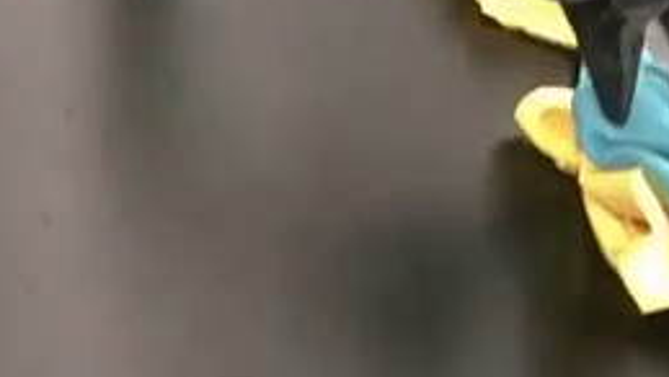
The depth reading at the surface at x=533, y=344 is 37.2 cm.
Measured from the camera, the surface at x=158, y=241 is 34.5 cm away.
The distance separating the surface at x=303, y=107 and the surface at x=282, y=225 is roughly 7.7 cm.
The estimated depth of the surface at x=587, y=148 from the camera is 41.8 cm.
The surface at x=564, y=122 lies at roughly 43.6 cm from the camera.
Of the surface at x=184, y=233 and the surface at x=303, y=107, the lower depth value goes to the surface at x=184, y=233.
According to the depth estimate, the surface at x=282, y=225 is 37.1 cm from the camera.
